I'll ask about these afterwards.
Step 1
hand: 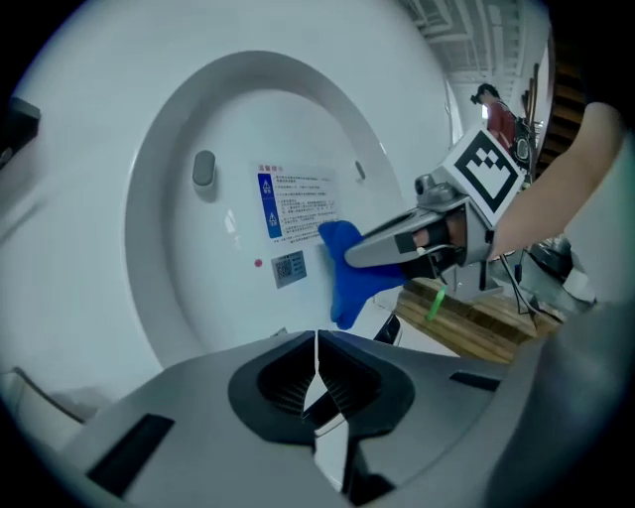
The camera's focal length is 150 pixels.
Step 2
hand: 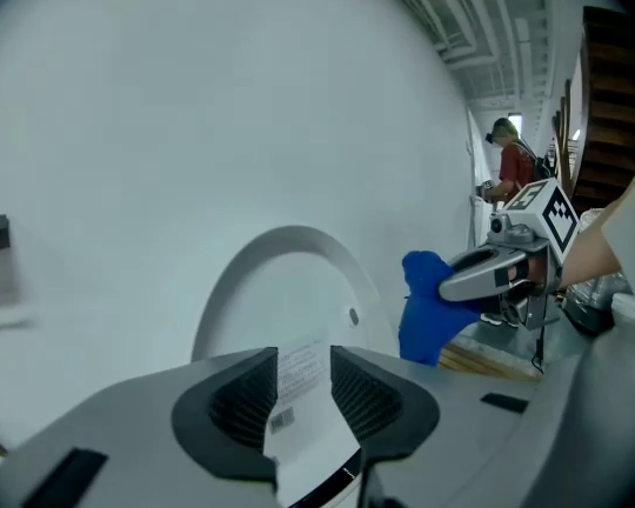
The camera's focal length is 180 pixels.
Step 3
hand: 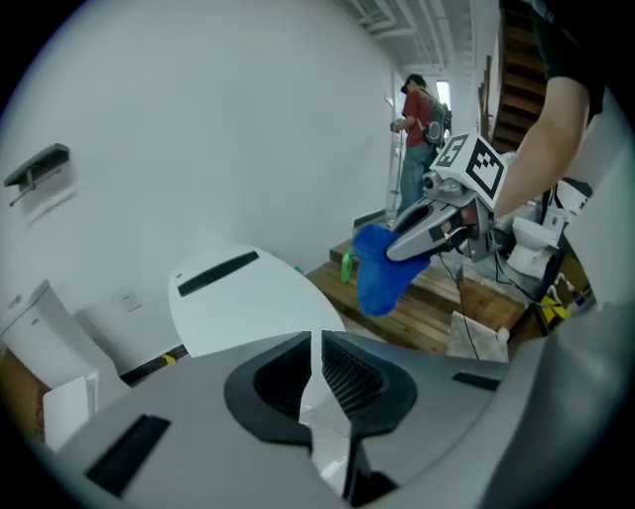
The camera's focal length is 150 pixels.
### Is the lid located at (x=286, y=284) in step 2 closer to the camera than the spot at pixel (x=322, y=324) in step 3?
yes

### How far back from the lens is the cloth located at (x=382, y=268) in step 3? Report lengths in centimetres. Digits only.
19.0

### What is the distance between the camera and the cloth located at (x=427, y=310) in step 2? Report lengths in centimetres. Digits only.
18.0

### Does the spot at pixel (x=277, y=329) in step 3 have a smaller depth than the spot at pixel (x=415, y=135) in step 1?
yes

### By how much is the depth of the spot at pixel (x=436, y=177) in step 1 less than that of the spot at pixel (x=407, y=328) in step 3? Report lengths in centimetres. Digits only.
58.2

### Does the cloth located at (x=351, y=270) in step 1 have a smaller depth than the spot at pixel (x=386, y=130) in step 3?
yes

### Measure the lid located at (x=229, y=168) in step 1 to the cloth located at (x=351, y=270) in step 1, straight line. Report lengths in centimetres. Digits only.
18.0

